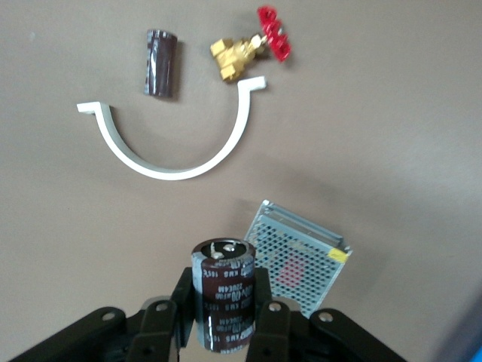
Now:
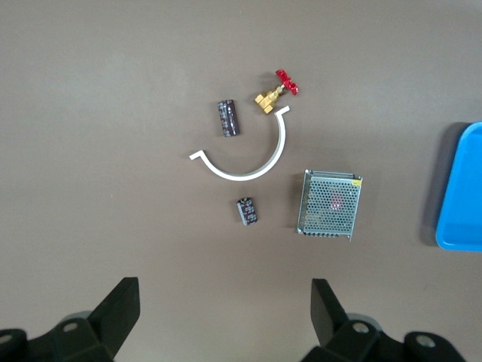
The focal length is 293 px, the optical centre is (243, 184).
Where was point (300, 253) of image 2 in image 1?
hidden
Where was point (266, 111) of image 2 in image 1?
[224, 74]
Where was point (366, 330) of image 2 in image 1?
on the gripper
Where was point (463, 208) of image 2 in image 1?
out of view
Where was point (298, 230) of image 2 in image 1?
hidden
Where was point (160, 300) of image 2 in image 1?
out of view
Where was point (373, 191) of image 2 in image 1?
[365, 279]
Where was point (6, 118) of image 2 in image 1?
out of view
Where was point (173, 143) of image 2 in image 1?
[69, 78]
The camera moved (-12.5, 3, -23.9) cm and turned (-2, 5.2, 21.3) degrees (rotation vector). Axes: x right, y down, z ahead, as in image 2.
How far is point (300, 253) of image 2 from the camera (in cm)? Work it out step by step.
Same point in image 1: hidden, so can't triangulate
Estimated depth ≈ 61.2 cm
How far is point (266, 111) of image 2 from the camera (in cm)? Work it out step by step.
Same point in image 1: (224, 74)
Lens distortion: small
Corrected for the turn = (224, 74) rotated by (2, -5.2, -21.3) degrees = (155, 80)
Parallax in x = 155 - 266 = -111 px
Pixels from centre = 155 - 243 = -88 px
Depth = (focal length × move right - pixels from centre × move ahead) / parallax = (293 × (-12.5) - (-88) × (-23.9)) / (-111) = (-3662.5 - 2103.2) / (-111) = -5765.7 / (-111) = 51.9 cm
